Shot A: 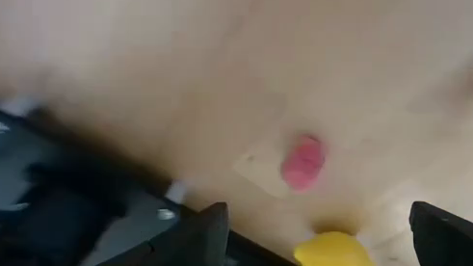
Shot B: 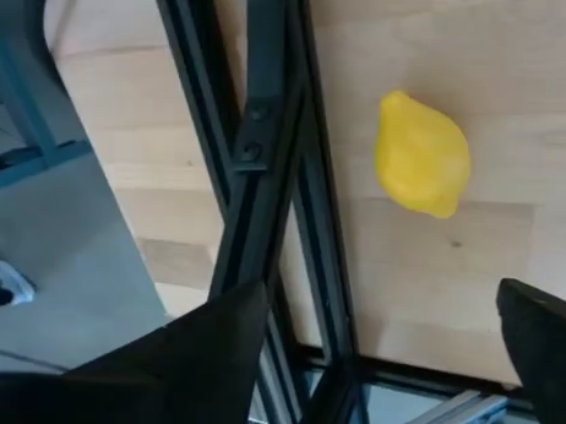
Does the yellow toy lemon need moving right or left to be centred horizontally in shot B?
left
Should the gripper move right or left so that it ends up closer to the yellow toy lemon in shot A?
right
